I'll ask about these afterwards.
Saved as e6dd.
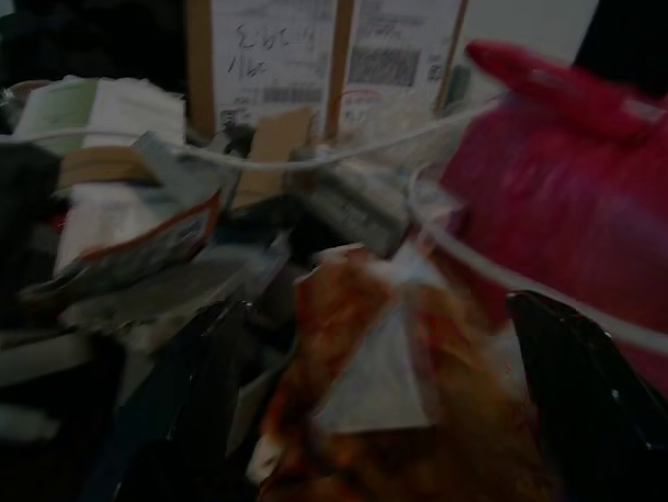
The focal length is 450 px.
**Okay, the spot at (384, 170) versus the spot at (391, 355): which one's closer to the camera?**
spot at (391, 355)

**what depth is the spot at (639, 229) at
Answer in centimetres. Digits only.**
14.4

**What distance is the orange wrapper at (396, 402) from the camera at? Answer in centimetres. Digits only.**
10.9

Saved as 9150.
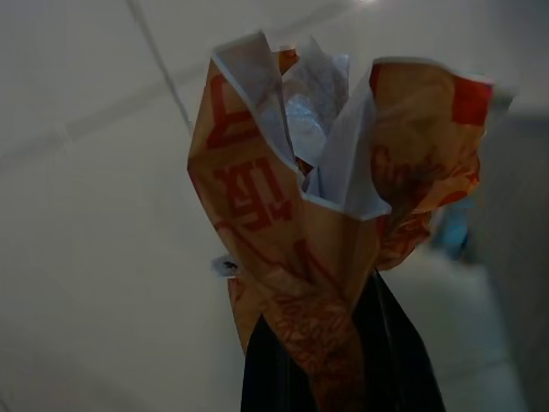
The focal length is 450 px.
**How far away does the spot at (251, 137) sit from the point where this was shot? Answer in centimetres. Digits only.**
7.3

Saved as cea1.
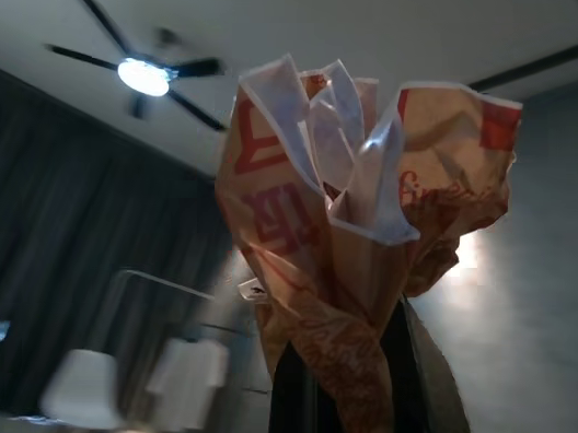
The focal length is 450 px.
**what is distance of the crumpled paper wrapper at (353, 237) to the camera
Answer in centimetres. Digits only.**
7.0

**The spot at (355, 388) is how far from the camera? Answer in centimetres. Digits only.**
6.5

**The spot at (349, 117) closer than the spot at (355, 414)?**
no

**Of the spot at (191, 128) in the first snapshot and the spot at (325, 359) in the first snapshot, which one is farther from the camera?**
spot at (191, 128) in the first snapshot

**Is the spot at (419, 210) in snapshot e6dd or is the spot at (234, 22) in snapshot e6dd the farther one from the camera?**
spot at (234, 22) in snapshot e6dd

